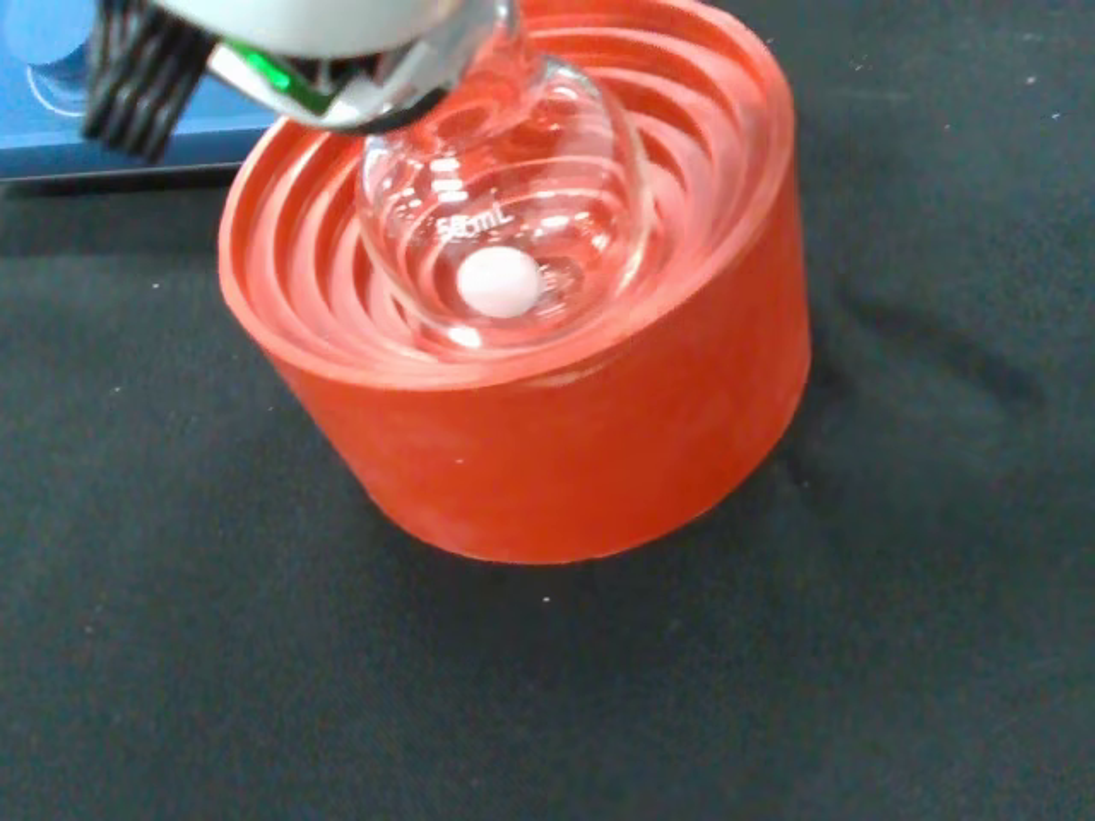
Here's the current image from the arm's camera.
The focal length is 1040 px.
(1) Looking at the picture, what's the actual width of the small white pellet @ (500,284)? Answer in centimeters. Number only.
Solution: 1.3
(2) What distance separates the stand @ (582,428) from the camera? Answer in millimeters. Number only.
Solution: 151
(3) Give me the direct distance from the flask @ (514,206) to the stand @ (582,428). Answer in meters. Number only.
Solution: 0.037
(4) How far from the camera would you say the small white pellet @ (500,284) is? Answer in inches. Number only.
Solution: 6.4
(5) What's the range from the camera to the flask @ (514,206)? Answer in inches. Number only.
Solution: 6.3
